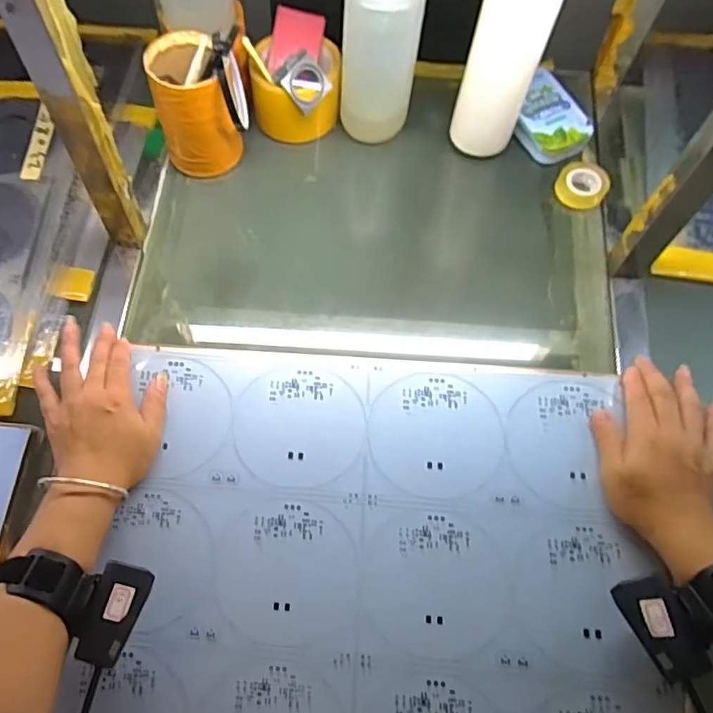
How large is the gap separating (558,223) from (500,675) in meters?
0.443

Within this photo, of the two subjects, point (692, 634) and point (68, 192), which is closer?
point (692, 634)

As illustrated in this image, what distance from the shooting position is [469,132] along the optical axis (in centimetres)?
65.2

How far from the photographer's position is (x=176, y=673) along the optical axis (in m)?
0.373

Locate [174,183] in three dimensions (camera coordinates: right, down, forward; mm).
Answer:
(-201, -181, 620)

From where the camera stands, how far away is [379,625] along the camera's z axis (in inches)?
16.02

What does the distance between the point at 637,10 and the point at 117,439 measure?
65.7 centimetres

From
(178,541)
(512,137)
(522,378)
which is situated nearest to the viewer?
(178,541)

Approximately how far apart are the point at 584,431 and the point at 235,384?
31.5 cm

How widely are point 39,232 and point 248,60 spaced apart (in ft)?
0.908

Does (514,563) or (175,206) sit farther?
(175,206)

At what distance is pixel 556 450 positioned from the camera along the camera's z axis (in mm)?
494

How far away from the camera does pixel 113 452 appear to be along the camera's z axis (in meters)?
0.414

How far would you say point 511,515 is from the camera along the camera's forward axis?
0.462 m

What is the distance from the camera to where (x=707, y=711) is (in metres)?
0.351

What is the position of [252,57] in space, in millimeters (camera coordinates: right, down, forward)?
(-111, -294, 613)

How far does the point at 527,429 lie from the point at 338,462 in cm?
17.2

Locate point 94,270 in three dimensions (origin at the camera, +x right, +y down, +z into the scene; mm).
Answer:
(-265, -82, 547)

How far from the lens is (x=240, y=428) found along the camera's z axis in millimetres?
480

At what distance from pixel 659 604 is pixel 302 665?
261 millimetres

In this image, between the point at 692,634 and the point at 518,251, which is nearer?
the point at 692,634

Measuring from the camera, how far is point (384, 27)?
0.556 m

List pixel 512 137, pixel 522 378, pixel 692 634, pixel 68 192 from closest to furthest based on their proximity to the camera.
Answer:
pixel 692 634
pixel 522 378
pixel 68 192
pixel 512 137
